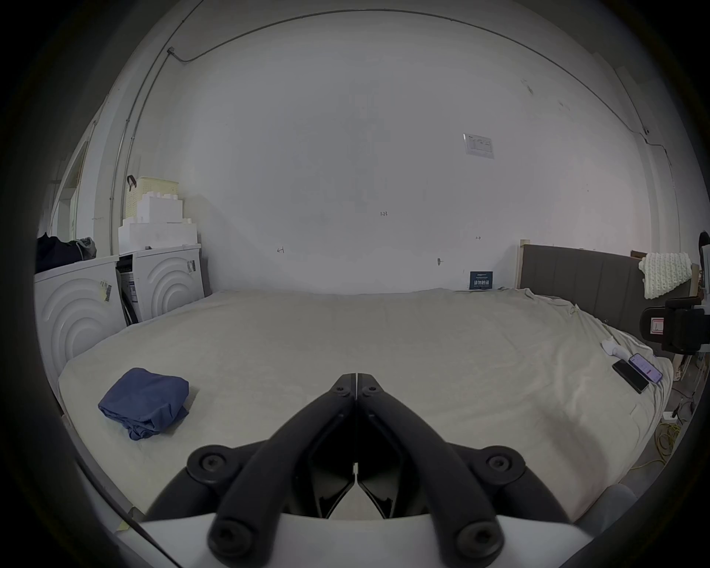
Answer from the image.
Prompt: Which is farther from the spot the photo was taken from, the surface at 306,235 or the surface at 487,306?
Response: The surface at 306,235 sits farther back.

Prompt: Which one is more in the foreground, the surface at 287,432 or the surface at 272,212?
Response: I'd say the surface at 287,432.

Prompt: Please tell me the depth of the surface at 500,230 as seen from the camera.
Response: I'd say 1139 mm.

Prompt: How far does the camera sit from the surface at 532,232?
Response: It's roughly 1111 mm from the lens.

Prompt: How much distance lies between the surface at 532,232 and the surface at 487,306, point to point?
Response: Roughly 856 mm in a straight line.

Prompt: For this image, determine the depth of the surface at 180,204.
Response: The depth is 989 mm.

Prompt: Give me the direct distance from the surface at 306,235 to the surface at 272,212.
Response: Straight line: 275 mm.

